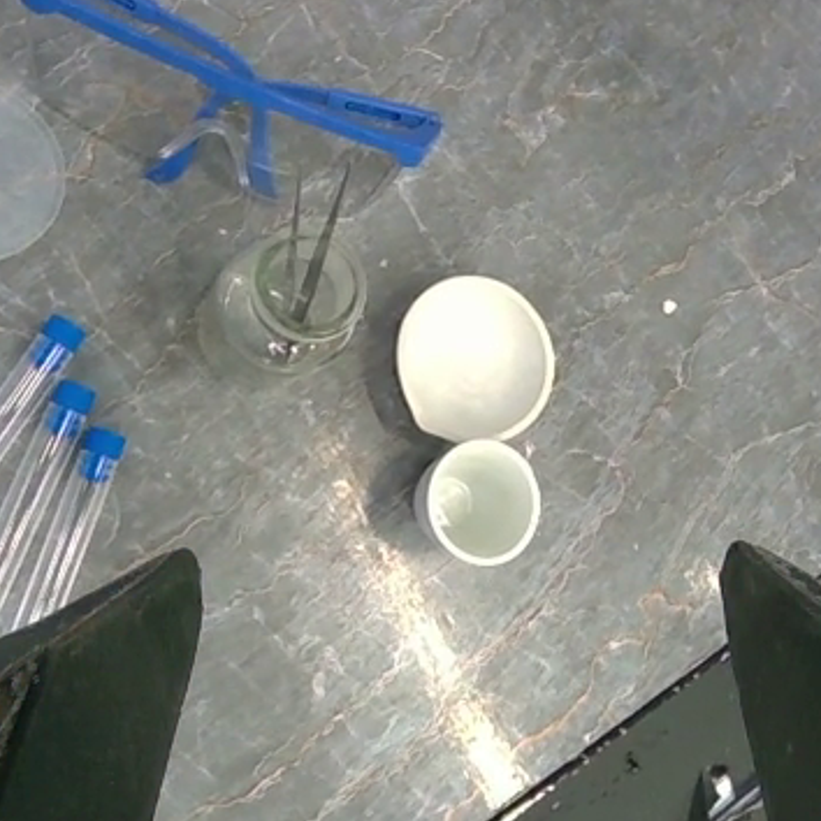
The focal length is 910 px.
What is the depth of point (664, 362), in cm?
41.1
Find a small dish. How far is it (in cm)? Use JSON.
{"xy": [474, 355], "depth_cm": 35.6}
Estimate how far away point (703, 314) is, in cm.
42.1
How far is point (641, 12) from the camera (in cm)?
41.8
